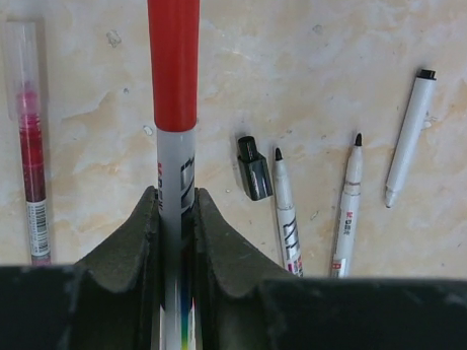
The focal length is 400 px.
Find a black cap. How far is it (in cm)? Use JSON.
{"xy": [254, 169], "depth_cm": 20.6}
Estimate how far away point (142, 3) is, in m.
0.181
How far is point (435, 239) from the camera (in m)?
0.266
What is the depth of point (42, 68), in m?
0.182
